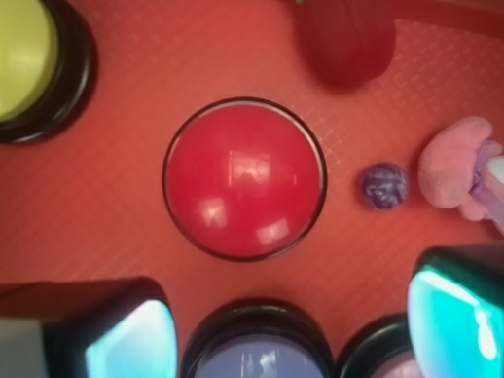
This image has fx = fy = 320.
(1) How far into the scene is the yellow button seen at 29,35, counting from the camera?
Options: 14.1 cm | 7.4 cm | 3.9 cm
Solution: 14.1 cm
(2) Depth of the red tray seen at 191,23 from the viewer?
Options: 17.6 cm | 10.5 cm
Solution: 17.6 cm
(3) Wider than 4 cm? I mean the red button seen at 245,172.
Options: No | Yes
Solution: Yes
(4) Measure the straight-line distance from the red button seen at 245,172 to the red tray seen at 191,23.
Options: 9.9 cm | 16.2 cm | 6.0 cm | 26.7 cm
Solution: 9.9 cm
